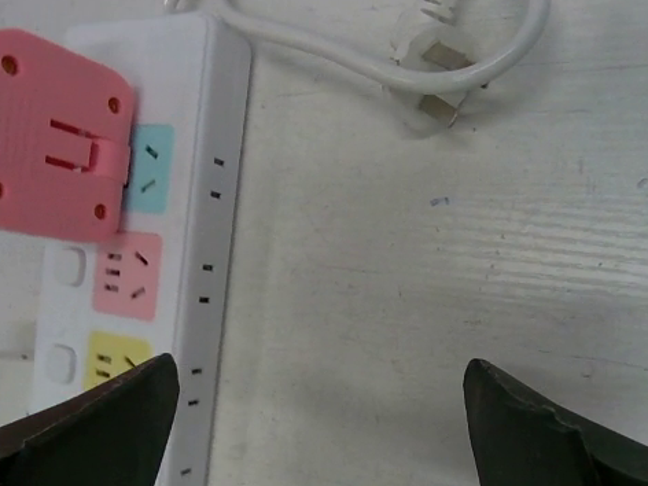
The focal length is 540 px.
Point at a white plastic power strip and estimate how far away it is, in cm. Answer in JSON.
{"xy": [136, 297], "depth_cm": 21.2}
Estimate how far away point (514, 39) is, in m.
0.180
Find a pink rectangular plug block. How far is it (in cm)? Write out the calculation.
Position in the image: (37, 153)
Edges: (26, 233), (52, 44)
Size in the image = √((52 − 26)² + (233 − 44)²) = 191 px
Real size ≈ 6.4 cm
Distance from the camera = focal length × real size ÷ size in the image = 540 × 6.4 ÷ 191 = 18.1 cm
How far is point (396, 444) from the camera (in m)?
0.202
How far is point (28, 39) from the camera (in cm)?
17.0
